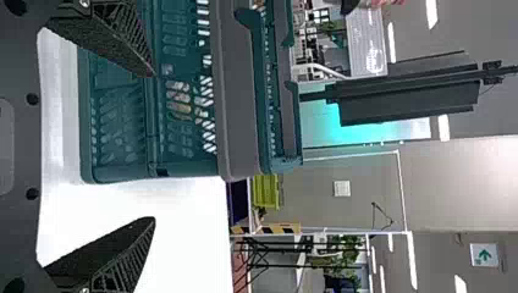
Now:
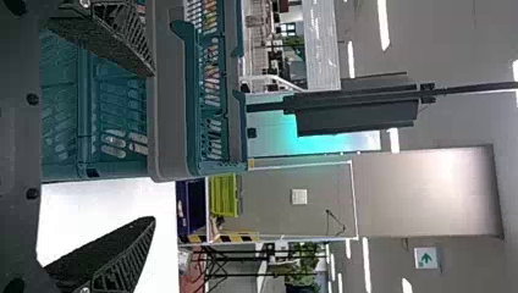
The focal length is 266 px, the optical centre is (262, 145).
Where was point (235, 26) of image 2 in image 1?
[285, 13]
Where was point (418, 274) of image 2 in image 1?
[475, 271]
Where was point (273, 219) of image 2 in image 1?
[314, 211]
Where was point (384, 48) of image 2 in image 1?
[430, 26]
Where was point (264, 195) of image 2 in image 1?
[305, 188]
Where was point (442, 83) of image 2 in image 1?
[505, 61]
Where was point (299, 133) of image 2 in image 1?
[344, 123]
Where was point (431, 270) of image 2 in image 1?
[491, 268]
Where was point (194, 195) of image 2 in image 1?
[237, 188]
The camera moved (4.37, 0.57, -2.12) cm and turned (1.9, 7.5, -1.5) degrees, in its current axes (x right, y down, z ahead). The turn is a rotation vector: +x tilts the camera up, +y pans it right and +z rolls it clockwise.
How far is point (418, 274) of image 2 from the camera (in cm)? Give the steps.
In image 1: (475, 271)
Lens distortion: small
Without the rotation = (475, 271) rotated by (-1.9, -7.5, 1.5) degrees = (423, 275)
Disparity in x = 423 - 418 = 5 px, too small to triangulate
Estimated depth: about 339.2 cm
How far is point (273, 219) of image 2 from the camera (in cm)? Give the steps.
In image 1: (314, 211)
Lens distortion: small
Without the rotation = (314, 211) rotated by (-1.9, -7.5, 1.5) degrees = (277, 220)
Disparity in x = 277 - 273 = 4 px, too small to triangulate
Estimated depth: about 226.9 cm
